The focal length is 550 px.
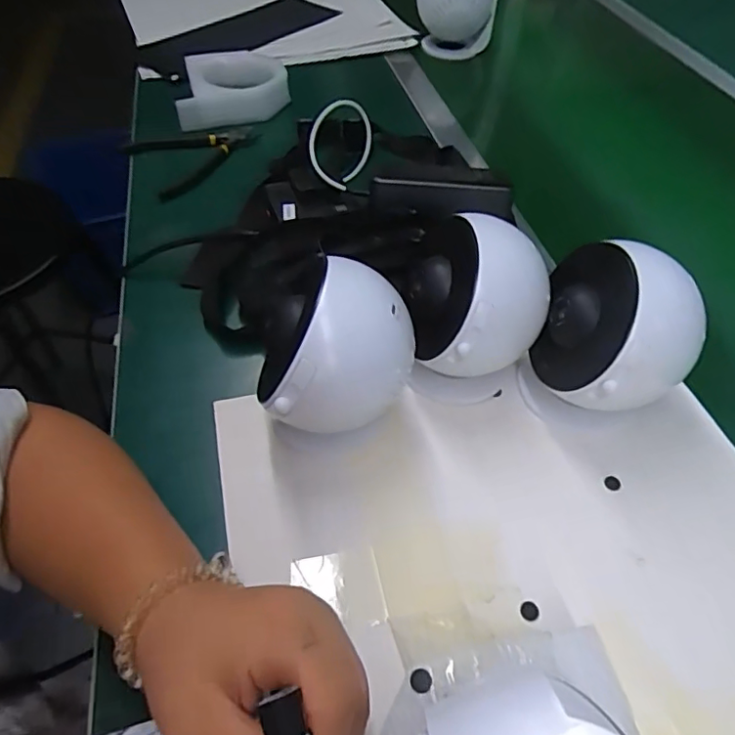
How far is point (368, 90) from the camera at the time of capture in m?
0.799

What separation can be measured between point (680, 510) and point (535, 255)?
0.188 m

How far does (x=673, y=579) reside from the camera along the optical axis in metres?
0.325

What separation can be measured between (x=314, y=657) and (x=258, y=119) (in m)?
0.631

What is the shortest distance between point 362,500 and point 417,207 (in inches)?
10.44

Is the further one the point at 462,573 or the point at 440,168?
the point at 440,168

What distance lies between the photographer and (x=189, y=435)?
45.3 cm

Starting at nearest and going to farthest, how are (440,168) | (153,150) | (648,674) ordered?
(648,674)
(440,168)
(153,150)

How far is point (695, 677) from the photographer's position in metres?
0.292

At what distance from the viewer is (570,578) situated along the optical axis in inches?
12.99

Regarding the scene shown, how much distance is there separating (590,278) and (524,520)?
0.159 metres

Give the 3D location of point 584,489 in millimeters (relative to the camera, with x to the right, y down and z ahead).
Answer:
(145, 81, 369)

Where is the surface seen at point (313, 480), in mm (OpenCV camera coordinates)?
(-36, 74, 362)

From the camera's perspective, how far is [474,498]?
0.364 metres

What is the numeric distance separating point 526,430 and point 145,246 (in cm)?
36.8

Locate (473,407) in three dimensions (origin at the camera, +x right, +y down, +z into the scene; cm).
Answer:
(7.8, 2.9, 40.4)

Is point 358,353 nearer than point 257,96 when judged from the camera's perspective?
Yes

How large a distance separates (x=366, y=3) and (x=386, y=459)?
0.845 m

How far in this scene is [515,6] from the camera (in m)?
1.288

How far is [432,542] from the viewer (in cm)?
34.1

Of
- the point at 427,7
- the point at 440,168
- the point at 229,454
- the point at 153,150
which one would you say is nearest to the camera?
the point at 229,454

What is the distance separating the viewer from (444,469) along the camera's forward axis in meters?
0.374

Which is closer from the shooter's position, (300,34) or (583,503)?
(583,503)
